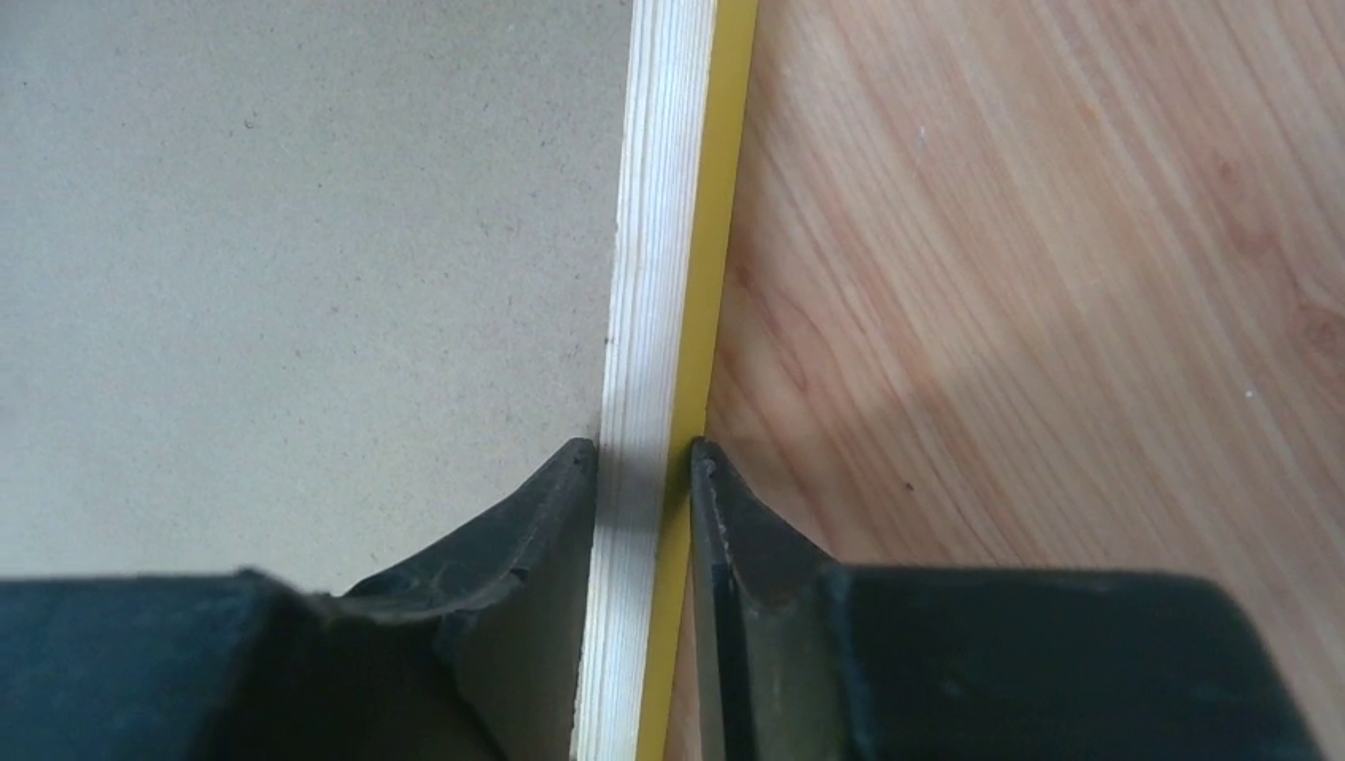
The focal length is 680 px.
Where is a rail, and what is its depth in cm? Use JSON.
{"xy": [666, 206], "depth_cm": 12.1}
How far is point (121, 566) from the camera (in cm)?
24.9
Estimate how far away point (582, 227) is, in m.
0.14
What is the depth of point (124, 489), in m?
0.24
